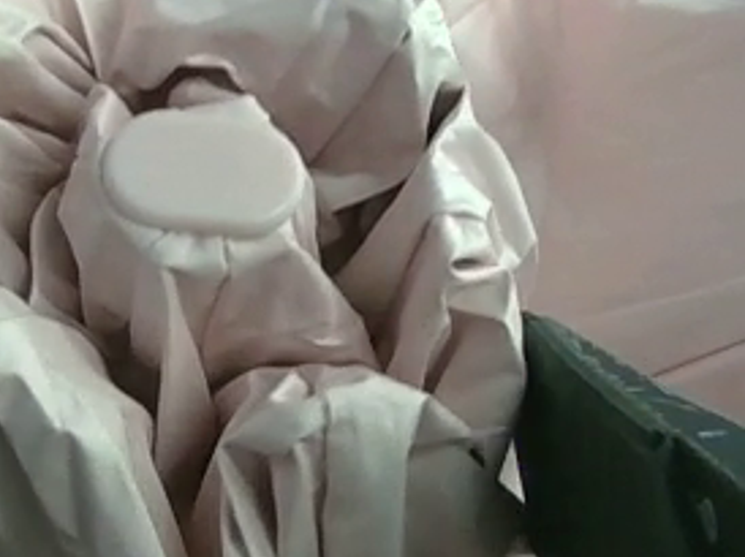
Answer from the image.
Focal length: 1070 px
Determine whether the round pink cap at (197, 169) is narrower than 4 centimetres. yes
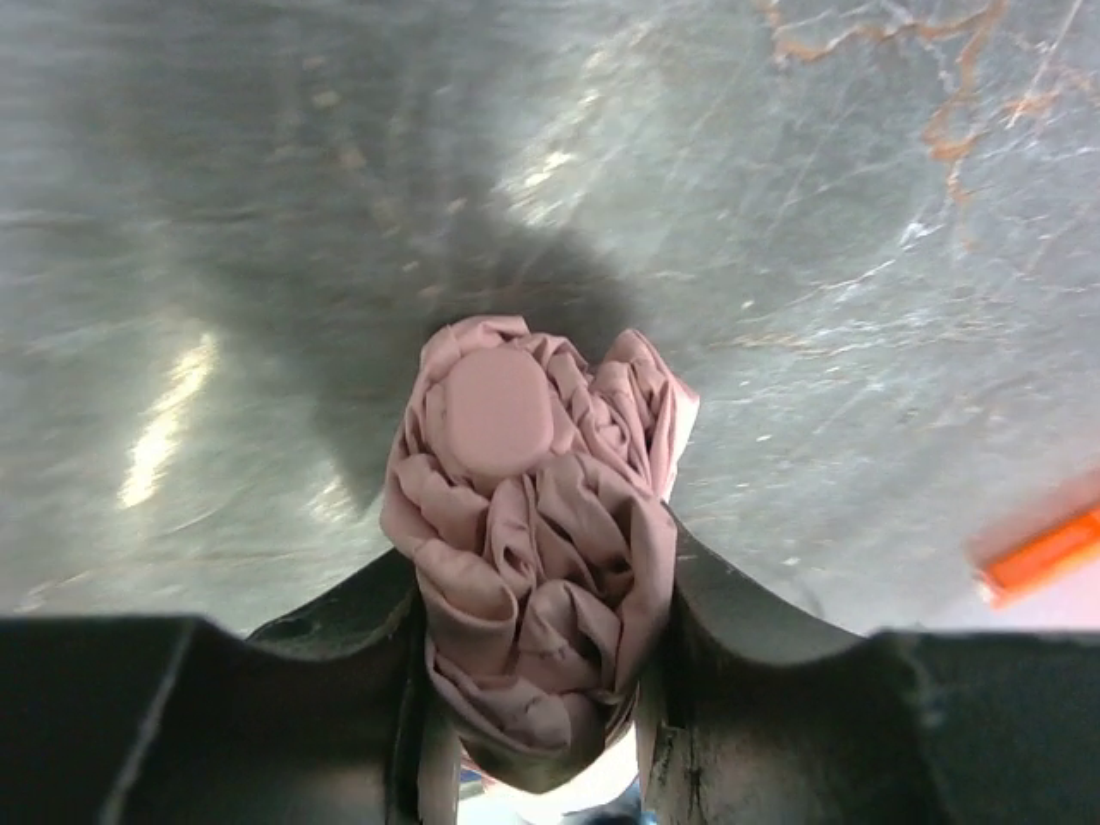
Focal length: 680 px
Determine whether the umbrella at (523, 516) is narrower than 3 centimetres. no
